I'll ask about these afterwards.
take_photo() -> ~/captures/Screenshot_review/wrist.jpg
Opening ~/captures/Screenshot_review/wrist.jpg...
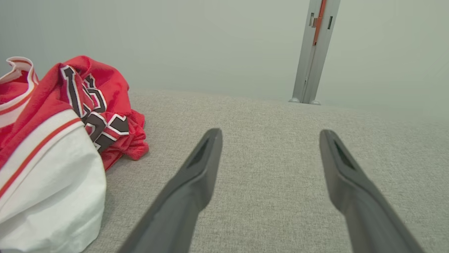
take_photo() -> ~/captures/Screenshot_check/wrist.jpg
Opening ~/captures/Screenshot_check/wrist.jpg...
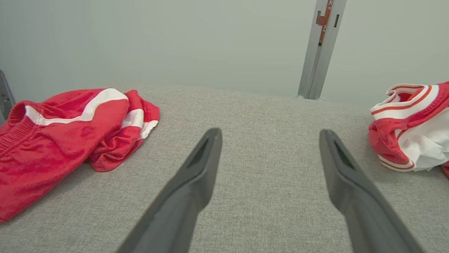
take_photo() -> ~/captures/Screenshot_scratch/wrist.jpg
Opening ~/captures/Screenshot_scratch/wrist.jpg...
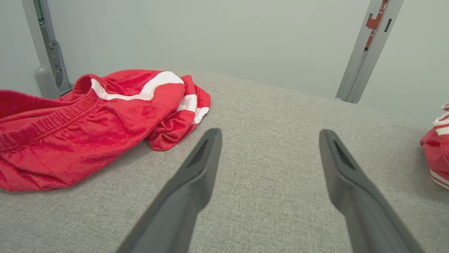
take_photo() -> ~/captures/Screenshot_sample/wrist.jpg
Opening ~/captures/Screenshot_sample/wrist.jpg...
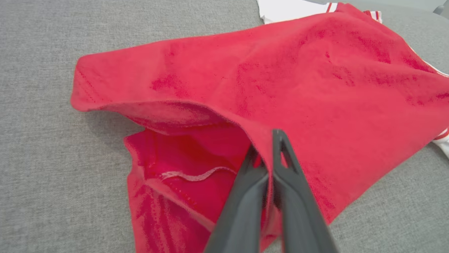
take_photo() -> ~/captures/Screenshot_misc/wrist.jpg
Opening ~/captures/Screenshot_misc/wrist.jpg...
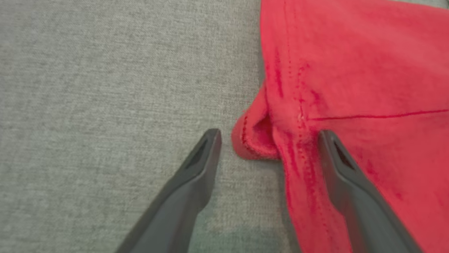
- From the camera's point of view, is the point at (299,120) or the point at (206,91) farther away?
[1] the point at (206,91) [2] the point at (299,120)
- 1
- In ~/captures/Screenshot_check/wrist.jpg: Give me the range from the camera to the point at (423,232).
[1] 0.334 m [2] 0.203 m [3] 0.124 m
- 2
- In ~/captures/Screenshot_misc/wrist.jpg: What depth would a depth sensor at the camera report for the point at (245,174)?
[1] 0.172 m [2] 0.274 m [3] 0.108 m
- 3
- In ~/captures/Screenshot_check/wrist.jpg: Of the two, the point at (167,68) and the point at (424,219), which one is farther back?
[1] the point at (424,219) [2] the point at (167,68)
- 2
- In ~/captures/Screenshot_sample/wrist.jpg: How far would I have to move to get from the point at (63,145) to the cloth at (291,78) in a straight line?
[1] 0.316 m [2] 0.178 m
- 2
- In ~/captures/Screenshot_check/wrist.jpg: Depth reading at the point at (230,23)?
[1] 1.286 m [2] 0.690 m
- 2
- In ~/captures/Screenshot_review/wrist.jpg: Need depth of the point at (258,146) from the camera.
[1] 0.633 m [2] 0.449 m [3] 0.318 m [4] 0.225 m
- 3
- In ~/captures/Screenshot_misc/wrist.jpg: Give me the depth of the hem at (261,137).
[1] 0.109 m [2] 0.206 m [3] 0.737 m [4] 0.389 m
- 1
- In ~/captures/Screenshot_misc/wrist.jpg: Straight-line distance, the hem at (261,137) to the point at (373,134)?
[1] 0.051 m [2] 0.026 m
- 1
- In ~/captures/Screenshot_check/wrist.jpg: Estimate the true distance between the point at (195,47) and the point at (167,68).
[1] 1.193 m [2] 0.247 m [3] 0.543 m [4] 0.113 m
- 4
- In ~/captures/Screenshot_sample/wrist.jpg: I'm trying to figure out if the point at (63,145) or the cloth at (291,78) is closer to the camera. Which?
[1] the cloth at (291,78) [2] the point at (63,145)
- 2
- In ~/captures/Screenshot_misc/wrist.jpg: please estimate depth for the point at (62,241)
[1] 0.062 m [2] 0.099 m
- 2
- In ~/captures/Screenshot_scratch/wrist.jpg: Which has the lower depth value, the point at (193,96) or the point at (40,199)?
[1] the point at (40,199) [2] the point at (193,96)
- 1
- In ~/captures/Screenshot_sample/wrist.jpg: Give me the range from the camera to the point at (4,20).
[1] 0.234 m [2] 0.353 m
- 1
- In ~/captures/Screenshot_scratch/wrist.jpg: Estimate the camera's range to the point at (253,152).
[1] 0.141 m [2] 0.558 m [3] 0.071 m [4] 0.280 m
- 4
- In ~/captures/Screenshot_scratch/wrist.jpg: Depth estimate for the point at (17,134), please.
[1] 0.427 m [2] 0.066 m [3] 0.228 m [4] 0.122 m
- 3
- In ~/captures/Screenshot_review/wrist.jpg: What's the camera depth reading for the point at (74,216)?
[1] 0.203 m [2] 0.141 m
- 1
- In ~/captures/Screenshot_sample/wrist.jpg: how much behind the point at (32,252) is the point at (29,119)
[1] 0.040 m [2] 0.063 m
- 1
